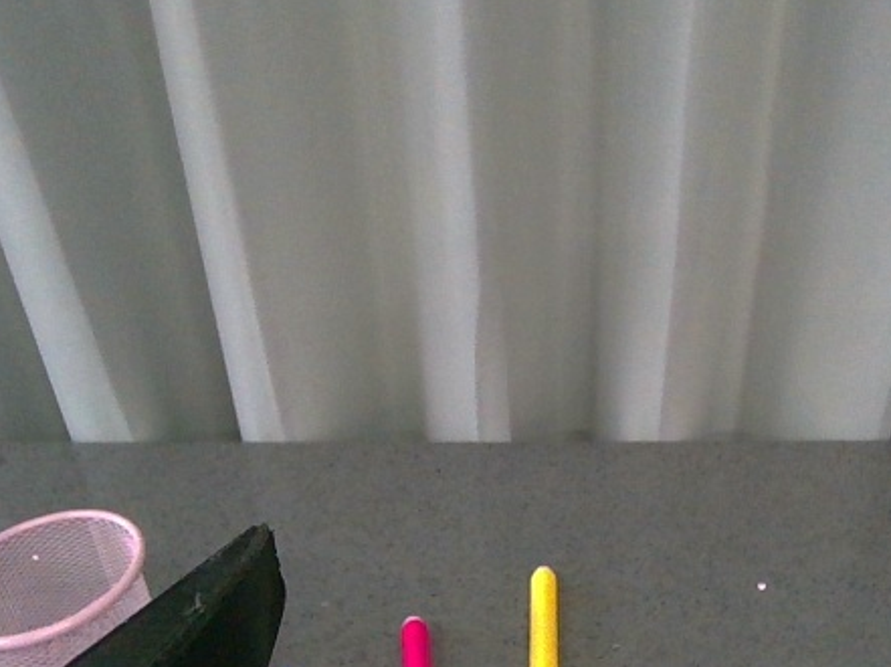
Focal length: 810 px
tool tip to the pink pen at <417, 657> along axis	0.223 m
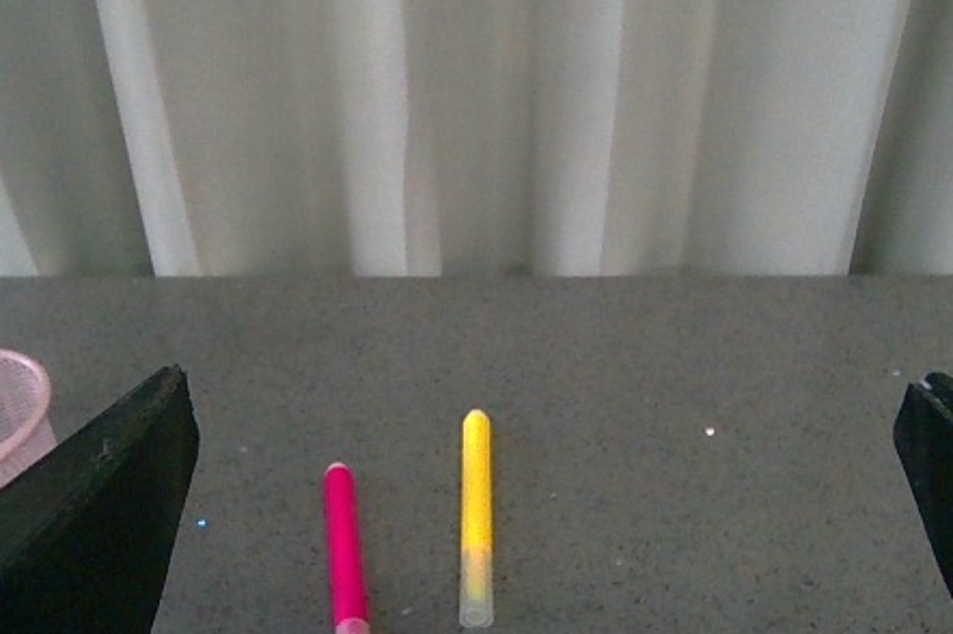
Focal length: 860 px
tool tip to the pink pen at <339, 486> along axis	0.239 m
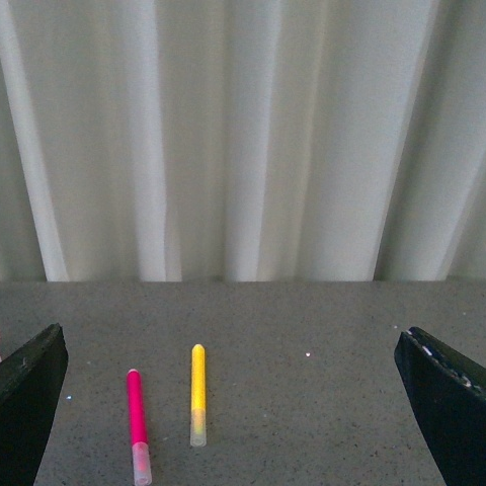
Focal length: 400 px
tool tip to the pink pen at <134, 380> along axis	0.238 m
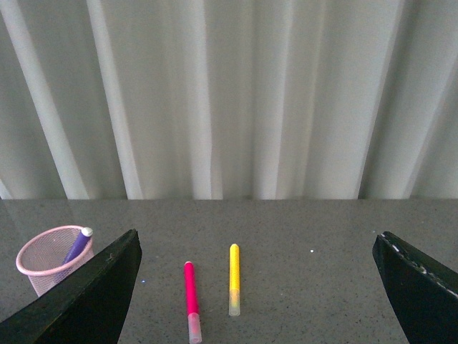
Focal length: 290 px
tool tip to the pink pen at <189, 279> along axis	0.216 m
